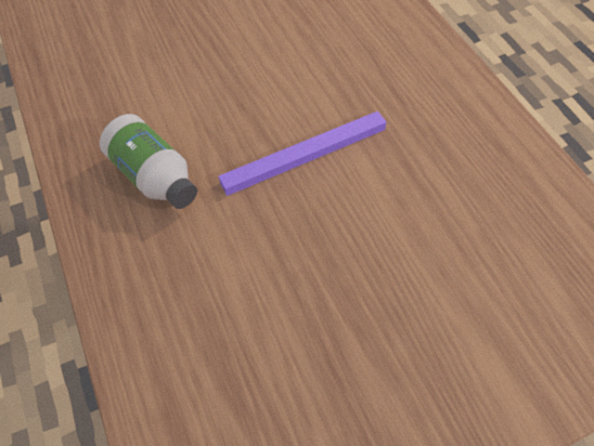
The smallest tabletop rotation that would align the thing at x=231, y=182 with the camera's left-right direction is 27°.
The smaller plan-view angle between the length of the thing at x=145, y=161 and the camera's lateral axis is 46°.
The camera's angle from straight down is 32°.
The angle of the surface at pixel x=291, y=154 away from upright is 89°.
